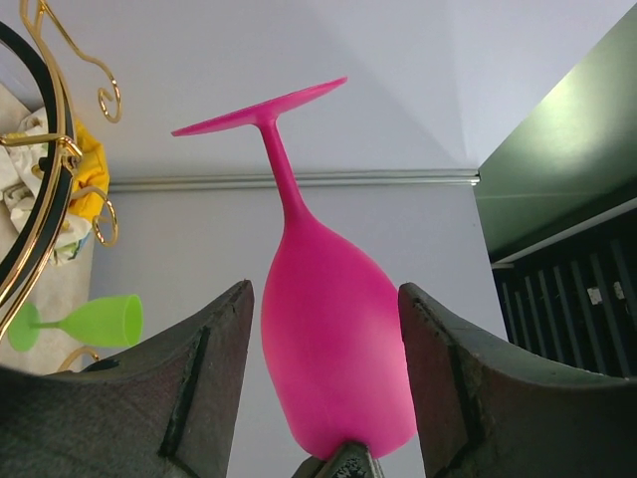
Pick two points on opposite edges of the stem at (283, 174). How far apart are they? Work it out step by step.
Real size ~ 4.3 cm
Edge pixels: (265, 121), (298, 218)
Size in pixels = sqrt((298 - 265)**2 + (218 - 121)**2) = 102 px
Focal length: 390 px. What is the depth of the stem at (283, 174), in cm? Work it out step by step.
Distance from the camera = focal length * real size / size in pixels = 390 * 4.3 / 102 = 16.4 cm
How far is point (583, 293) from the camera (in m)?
2.190
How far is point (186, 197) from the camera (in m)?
0.959
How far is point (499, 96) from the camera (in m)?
0.752
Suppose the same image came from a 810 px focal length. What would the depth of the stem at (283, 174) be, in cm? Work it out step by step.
Distance from the camera = focal length * real size / size in pixels = 810 * 4.3 / 102 = 34.1 cm
